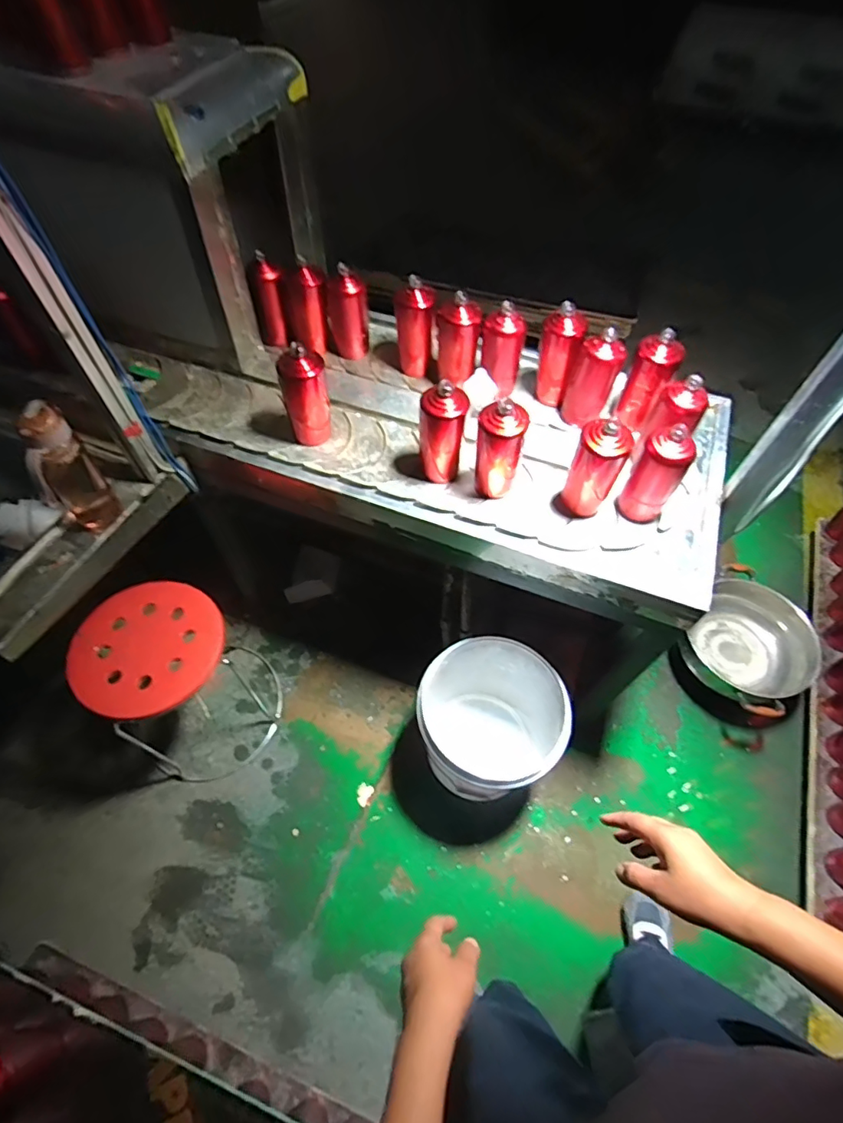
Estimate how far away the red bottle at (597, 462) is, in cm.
89.0
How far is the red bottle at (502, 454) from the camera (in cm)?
92.9
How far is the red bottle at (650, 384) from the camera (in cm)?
101.6
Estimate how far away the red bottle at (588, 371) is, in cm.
102.8
